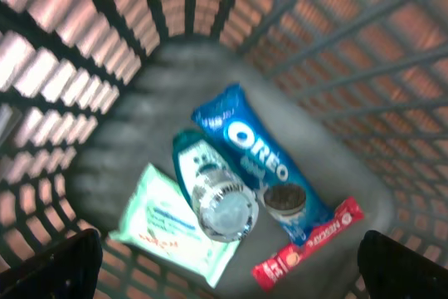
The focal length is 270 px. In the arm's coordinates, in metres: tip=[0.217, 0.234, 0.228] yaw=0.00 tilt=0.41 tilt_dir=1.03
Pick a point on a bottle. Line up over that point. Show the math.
Bottle: pixel (220, 198)
Going straight down, the gripper lands at: (209, 210)
Gap right in the picture ≈ 0.005 m
Gap up in the picture ≈ 0.006 m
Picture right, in the arm's axes = (cos(yaw), sin(yaw)) = (cos(0.00), sin(0.00)) = (1.000, 0.000)
Picture up, in the arm's axes = (-sin(yaw), cos(yaw)) = (0.000, 1.000)
Move = gap right · picture right + gap up · picture up = 0.005 · (1.000, 0.000) + 0.006 · (0.000, 1.000) = (0.005, 0.006) m
Goal = tip + move = (0.217, 0.234) + (0.005, 0.006) = (0.222, 0.240) m
Length of the move = √(0.005² + 0.006²) = 0.008 m
Already lined up (within 0.02 m)? 0.008 < 0.02, so yes
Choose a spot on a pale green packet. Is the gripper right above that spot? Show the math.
Pale green packet: pixel (158, 224)
Going straight down, the gripper lands at: (209, 210)
Gap right in the picture ≈ -0.030 m
Gap up in the picture ≈ -0.062 m
Picture right, in the arm's axes = (cos(yaw), sin(yaw)) = (cos(0.00), sin(0.00)) = (1.000, 0.000)
Picture up, in the arm's axes = (-sin(yaw), cos(yaw)) = (0.000, 1.000)
Move = gap right · picture right + gap up · picture up = -0.030 · (1.000, 0.000) + (-0.062) · (0.000, 1.000) = (-0.030, -0.062) m
Goal = tip + move = (0.217, 0.234) + (-0.030, -0.062) = (0.187, 0.172) m
Length of the move = √((-0.030)² + (-0.062)²) = 0.069 m
Lined up (within 0.02 m)? 0.069 ≥ 0.02, so no
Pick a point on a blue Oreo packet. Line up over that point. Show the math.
Blue Oreo packet: pixel (225, 117)
Going straight down, the gripper lands at: (209, 210)
Gap right in the picture ≈ 0.038 m
Gap up in the picture ≈ 0.047 m
Picture right, in the arm's axes = (cos(yaw), sin(yaw)) = (cos(0.00), sin(0.00)) = (1.000, 0.000)
Picture up, in the arm's axes = (-sin(yaw), cos(yaw)) = (0.000, 1.000)
Move = gap right · picture right + gap up · picture up = 0.038 · (1.000, 0.000) + 0.047 · (0.000, 1.000) = (0.038, 0.047) m
Goal = tip + move = (0.217, 0.234) + (0.038, 0.047) = (0.255, 0.281) m
Length of the move = √(0.038² + 0.047²) = 0.060 m
Already lined up (within 0.02 m)? 0.060 ≥ 0.02, so no
